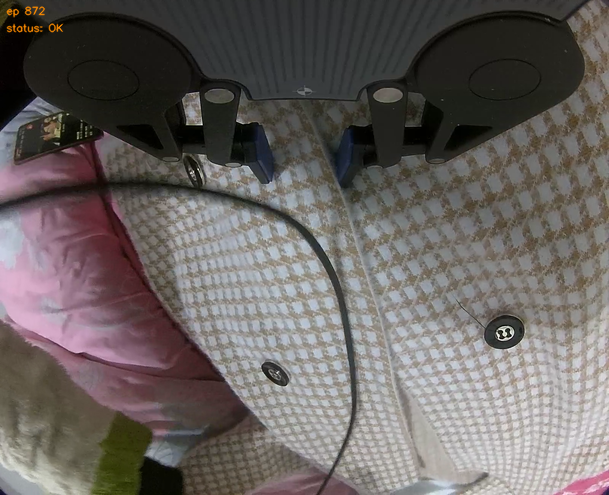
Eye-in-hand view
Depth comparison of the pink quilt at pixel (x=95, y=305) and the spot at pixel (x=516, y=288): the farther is the pink quilt at pixel (x=95, y=305).
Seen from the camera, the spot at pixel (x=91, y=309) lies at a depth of 28.5 centimeters.
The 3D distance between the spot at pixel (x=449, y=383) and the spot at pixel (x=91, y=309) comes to 39.7 centimeters.
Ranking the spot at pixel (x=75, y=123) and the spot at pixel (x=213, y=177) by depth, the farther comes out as the spot at pixel (x=75, y=123).
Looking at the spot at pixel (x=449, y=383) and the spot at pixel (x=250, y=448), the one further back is the spot at pixel (x=250, y=448).
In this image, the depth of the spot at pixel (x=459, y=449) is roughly 18.3 centimeters.
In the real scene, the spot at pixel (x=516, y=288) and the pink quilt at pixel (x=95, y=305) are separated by 42.2 centimeters, point to point.
